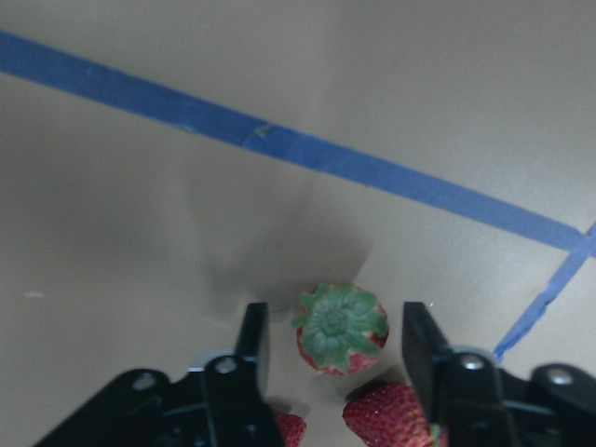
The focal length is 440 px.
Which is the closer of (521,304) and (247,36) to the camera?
(247,36)

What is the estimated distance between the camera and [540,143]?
0.15 meters

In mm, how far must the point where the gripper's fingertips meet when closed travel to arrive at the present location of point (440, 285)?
45

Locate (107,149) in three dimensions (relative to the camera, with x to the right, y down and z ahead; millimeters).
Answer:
(-55, -20, 121)

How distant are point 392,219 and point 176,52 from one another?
0.280 ft

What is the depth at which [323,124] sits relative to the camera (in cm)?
12.9

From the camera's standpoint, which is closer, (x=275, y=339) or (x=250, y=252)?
(x=250, y=252)

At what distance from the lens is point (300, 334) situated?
0.15 metres

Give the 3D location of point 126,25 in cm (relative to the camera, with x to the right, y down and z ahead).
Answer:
(-4.4, -4.9, 10.7)

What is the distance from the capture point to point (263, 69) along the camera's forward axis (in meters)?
0.12

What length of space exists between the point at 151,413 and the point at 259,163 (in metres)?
0.07

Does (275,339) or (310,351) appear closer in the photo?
(310,351)

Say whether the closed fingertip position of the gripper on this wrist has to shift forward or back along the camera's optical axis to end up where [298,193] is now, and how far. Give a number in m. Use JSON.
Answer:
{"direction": "back", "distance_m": 0.020}

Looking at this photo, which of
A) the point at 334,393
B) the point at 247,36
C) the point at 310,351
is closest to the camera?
the point at 247,36

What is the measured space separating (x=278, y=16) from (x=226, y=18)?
0.044 ft

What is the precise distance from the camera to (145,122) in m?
0.12

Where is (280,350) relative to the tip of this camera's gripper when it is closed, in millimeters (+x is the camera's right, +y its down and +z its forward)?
(-21, 12, 12)

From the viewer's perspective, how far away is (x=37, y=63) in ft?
0.35

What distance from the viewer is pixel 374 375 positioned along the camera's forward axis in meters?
0.19

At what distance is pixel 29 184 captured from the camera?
12.2cm

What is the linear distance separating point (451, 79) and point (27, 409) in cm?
18.9

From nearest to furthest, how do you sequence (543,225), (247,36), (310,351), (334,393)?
(247,36) < (310,351) < (543,225) < (334,393)

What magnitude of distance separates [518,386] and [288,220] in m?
0.08

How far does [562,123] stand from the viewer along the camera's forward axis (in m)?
0.14

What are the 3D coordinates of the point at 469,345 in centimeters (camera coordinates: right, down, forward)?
(7.2, 5.4, 19.0)

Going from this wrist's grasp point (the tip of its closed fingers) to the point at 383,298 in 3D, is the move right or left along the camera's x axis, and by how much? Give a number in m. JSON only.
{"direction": "right", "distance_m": 0.018}
